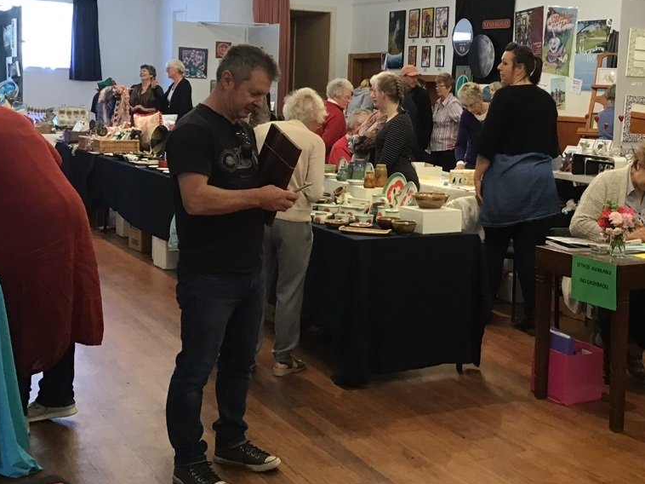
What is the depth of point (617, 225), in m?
4.145
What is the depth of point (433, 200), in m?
4.688
